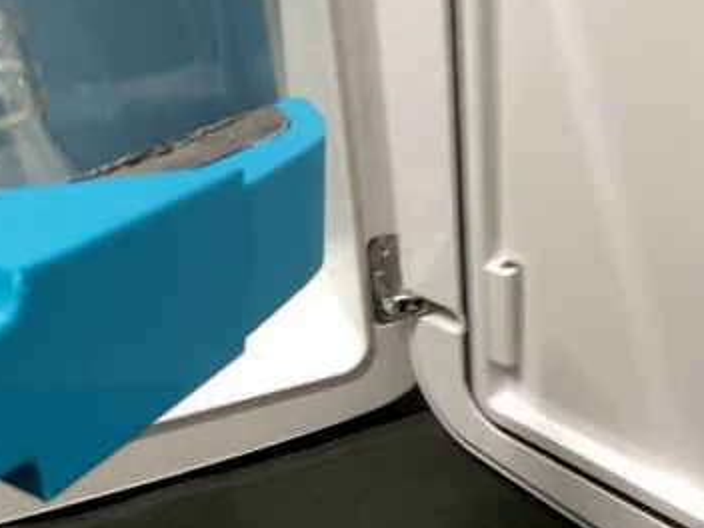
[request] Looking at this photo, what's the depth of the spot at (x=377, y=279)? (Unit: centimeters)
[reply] The spot at (x=377, y=279) sits about 29.5 cm away.
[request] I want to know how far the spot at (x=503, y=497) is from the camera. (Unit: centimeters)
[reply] Estimated at 29.3 cm.
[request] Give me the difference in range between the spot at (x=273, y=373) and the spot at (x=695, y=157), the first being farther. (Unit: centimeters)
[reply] 11.6 cm farther.
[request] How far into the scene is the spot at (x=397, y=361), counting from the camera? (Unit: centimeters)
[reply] Its depth is about 31.4 cm.
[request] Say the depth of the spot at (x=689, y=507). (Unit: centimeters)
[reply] That's 23.4 cm.
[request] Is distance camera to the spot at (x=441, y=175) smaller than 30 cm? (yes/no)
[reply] Yes
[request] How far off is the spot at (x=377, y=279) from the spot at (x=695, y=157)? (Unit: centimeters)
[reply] I get 12.2 cm.
